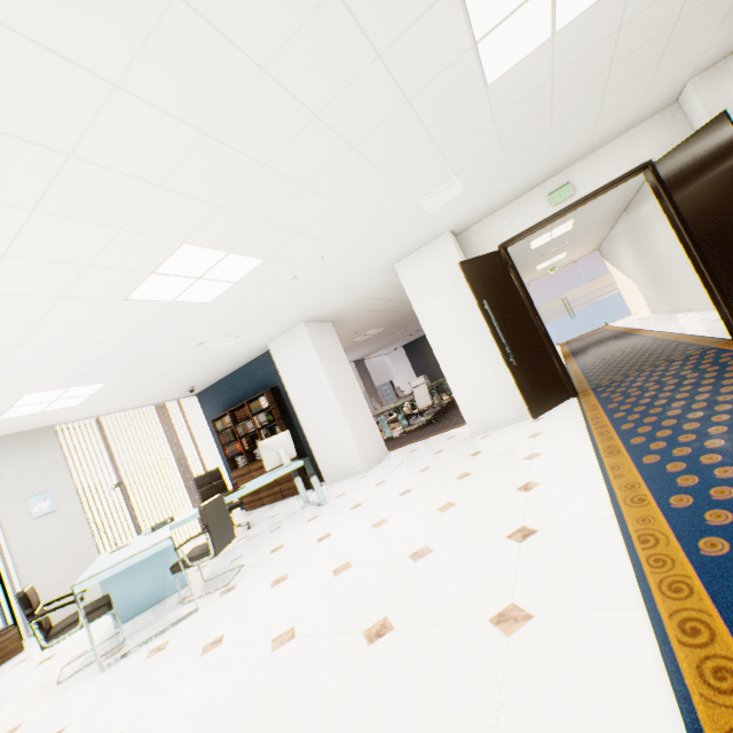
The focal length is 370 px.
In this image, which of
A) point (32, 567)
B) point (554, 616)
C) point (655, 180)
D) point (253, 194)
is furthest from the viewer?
point (32, 567)

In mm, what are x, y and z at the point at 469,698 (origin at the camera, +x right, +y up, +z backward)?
(389, -1259, -1392)

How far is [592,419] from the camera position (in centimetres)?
396

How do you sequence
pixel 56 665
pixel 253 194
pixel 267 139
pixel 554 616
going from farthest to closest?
1. pixel 56 665
2. pixel 253 194
3. pixel 267 139
4. pixel 554 616

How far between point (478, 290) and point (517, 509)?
3355 mm

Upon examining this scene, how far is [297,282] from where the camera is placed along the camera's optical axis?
492 cm

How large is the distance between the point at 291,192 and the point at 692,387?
419 centimetres

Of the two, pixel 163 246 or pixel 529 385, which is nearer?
pixel 163 246

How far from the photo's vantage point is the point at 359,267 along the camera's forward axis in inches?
211

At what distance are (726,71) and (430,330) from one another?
434 cm

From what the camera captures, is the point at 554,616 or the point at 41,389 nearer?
the point at 554,616

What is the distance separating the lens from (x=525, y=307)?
5473 mm

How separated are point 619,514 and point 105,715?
3.47m

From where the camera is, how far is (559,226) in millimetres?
8258

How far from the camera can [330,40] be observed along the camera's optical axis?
195 cm

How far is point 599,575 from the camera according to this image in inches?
67.5

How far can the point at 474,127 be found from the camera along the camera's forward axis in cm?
325

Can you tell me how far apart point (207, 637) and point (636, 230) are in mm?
12077

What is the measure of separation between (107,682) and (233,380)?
602 cm

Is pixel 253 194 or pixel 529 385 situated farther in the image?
pixel 529 385

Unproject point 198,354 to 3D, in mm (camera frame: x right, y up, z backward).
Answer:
(-2788, 200, -6090)

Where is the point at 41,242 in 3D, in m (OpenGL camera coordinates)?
(-2.15, 0.82, -2.42)

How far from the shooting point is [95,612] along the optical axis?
11.4 ft
